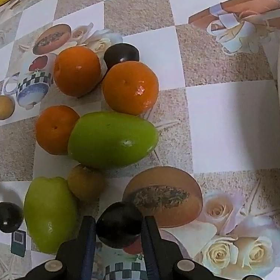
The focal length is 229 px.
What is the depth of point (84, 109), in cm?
18.1
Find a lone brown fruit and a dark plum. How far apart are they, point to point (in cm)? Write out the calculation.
Lone brown fruit: at (2, 107), depth ≈ 20.2 cm
Dark plum: at (119, 225), depth ≈ 11.7 cm
Difference across the image ≈ 14.5 cm
Depth difference = 20.2 - 11.7 = 8.5 cm
Distance = sqrt(difference across the image^2 + depth difference^2) = sqrt(14.5^2 + 8.5^2) = 16.8 cm
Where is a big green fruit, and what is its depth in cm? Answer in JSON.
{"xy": [112, 139], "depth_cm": 13.1}
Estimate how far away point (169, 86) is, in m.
0.15
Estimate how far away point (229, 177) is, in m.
0.13
